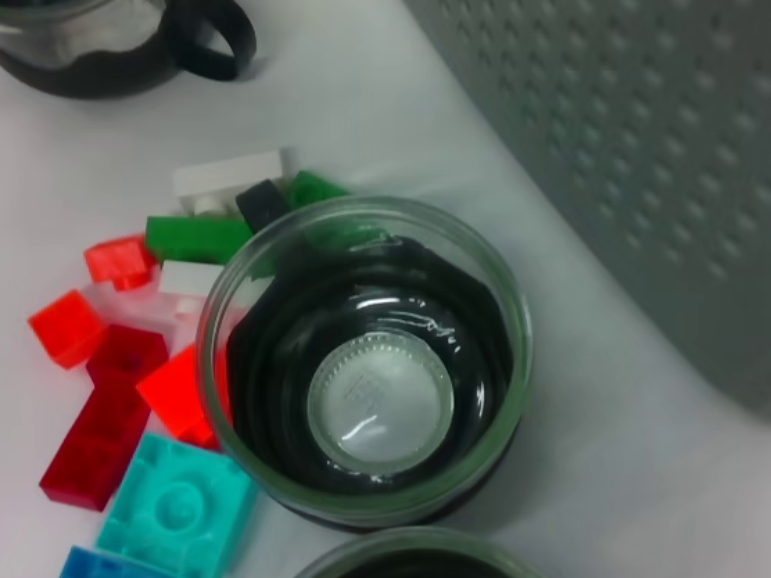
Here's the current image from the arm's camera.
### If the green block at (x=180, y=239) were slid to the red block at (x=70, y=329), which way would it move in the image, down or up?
Down.

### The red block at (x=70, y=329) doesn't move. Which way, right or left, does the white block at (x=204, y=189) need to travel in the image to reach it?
Left.

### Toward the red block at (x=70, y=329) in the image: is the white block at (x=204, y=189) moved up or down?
Down.

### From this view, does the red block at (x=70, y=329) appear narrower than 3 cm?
Yes.

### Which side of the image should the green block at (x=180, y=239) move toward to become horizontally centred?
Right.

